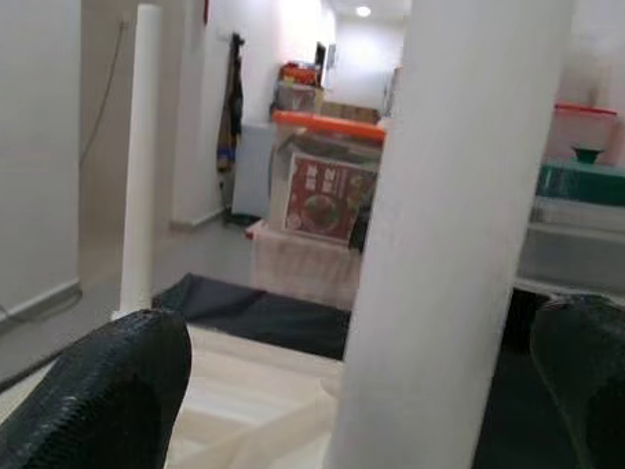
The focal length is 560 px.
depth from camera for the leg seen at (453, 268)
[mm]
=> 102
depth from camera for point (620, 332)
[mm]
=> 77
depth from camera for point (393, 374)
[mm]
=> 101
